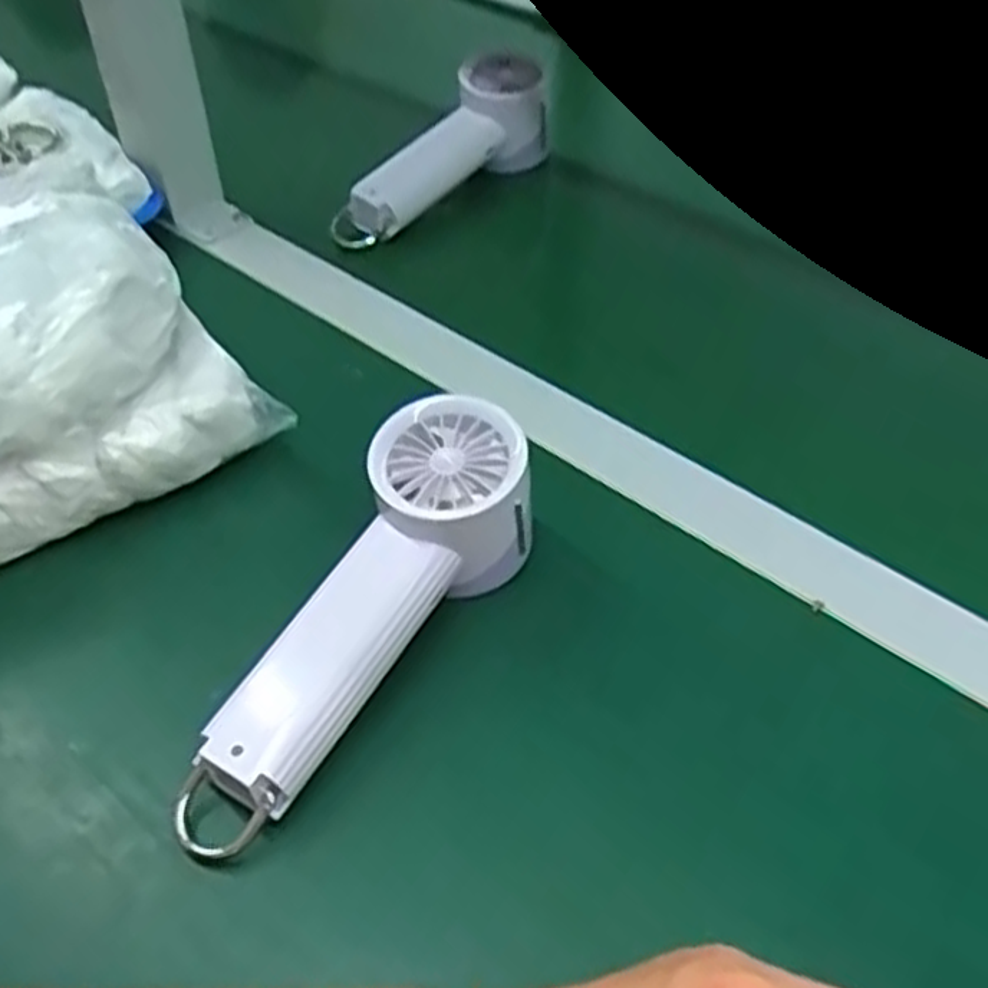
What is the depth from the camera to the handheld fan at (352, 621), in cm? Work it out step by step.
Edges: (488, 401), (221, 861)
True size across the view ~ 20.7 cm
Apparent size = sqrt((488 - 221)**2 + (861 - 401)**2) = 532 px
Focal length ~ 970 px
Distance = focal length * true size / apparent size = 970 * 20.7 / 532 = 37.7 cm
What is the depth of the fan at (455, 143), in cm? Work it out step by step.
Edges: (332, 218), (546, 110)
True size across the view ~ 15.3 cm
Apparent size = sqrt((546 - 332)**2 + (218 - 110)**2) = 240 px
Distance = focal length * true size / apparent size = 970 * 15.3 / 240 = 61.8 cm
